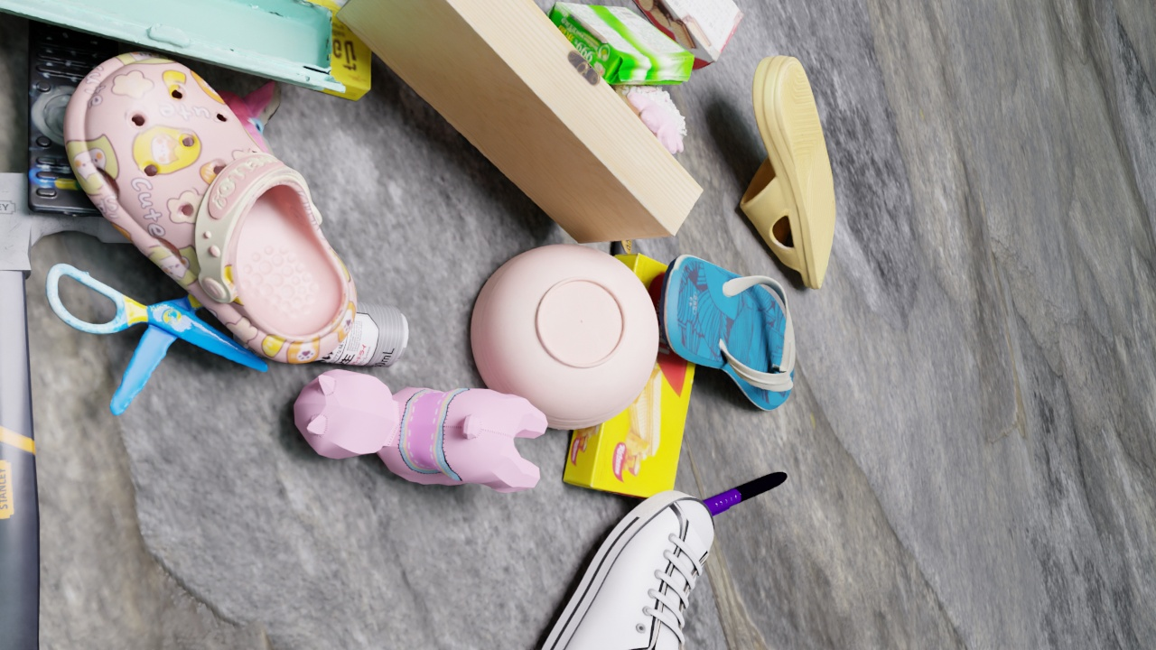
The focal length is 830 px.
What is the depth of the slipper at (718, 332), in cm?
75.4
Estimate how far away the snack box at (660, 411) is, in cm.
71.4
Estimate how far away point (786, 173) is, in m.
0.82
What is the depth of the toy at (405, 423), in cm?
55.7
